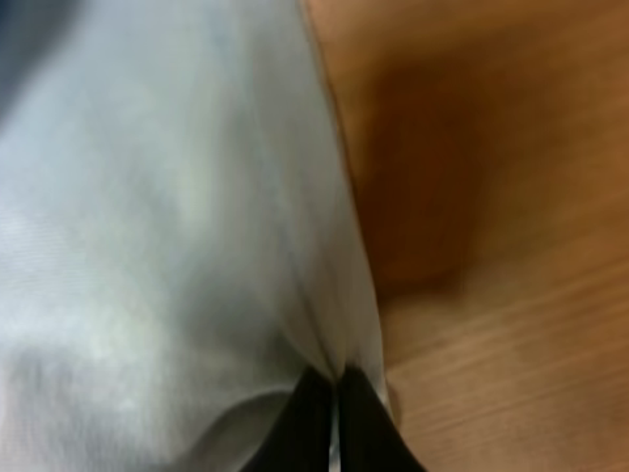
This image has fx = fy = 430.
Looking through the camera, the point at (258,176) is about 3.2 inches away.
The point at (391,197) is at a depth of 3.2 inches.
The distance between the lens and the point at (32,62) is 3.1 inches.
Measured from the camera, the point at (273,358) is 3.8 inches away.
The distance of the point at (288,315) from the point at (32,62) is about 2.7 inches.
